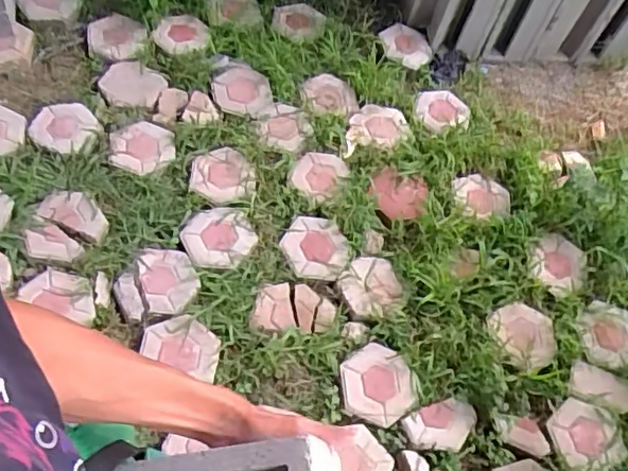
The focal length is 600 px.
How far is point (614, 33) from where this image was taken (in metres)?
2.15

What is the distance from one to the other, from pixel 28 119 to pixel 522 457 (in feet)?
5.38

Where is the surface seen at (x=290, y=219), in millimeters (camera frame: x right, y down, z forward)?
(-69, -47, 1730)

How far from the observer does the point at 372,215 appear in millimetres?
1758

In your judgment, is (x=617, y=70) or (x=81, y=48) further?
(x=617, y=70)

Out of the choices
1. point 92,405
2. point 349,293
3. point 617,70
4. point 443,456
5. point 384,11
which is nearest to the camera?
point 92,405

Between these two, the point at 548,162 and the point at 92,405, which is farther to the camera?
the point at 548,162

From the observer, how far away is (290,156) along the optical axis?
1.80m

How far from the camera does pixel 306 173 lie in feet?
5.86

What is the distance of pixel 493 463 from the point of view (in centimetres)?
147.9

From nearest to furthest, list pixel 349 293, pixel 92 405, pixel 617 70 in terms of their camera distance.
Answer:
pixel 92 405, pixel 349 293, pixel 617 70

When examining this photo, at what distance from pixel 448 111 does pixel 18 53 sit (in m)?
1.36

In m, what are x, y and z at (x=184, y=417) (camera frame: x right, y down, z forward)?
(-0.117, 0.164, 0.538)

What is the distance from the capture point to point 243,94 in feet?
6.26

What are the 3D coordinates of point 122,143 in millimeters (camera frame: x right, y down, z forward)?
(-555, -266, 1746)

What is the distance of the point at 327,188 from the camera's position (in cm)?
177.9

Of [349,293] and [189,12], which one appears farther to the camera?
[189,12]

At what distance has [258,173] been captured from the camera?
1.75 metres

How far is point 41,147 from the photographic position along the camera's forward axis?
1.71 m

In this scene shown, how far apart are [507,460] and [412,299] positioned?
1.522ft

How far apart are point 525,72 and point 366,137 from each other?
73.5cm

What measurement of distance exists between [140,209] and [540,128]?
1376mm

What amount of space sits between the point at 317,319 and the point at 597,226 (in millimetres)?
869
